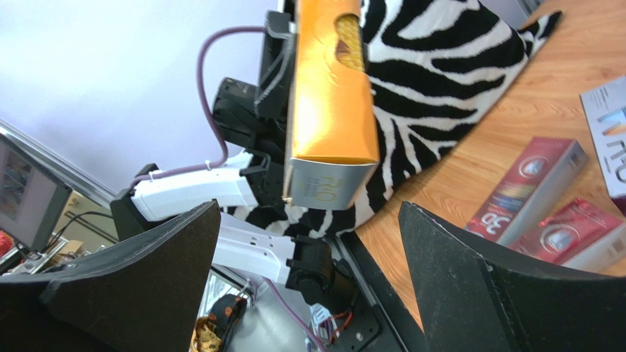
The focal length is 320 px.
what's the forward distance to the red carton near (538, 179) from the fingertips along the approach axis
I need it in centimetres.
About 16.8 centimetres
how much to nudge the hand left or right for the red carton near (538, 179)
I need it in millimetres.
Right: 292 millimetres
